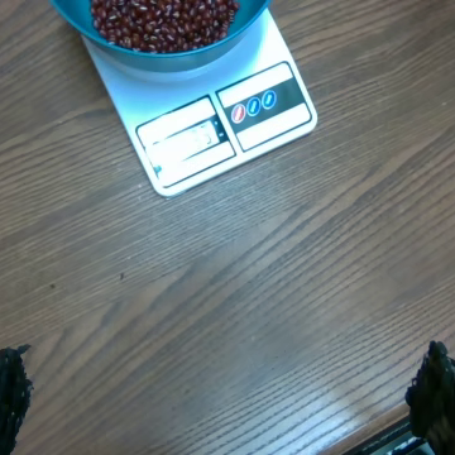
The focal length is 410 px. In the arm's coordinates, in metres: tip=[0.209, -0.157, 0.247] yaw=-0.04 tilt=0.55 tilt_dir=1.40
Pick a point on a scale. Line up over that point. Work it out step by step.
Scale: at (215, 114)
Spot straight below the gripper: (203, 294)
Gap right in the image ≈ 0.007 m
Gap up in the image ≈ 0.149 m
Image right, in the arm's axes = (cos(yaw), sin(yaw)) = (cos(-0.04), sin(-0.04)) = (0.999, -0.040)
Image up, in the arm's axes = (-sin(yaw), cos(yaw)) = (0.040, 0.999)
Move = gap right · image right + gap up · image up = 0.007 · (0.999, -0.040) + 0.149 · (0.040, 0.999) = (0.013, 0.149) m
Target = tip + move = (0.209, -0.157) + (0.013, 0.149) = (0.222, -0.008) m
Distance to move = √(0.013² + 0.149²) = 0.150 m
Lined up to begin with (within 0.02 m)? 0.150 ≥ 0.02, so no
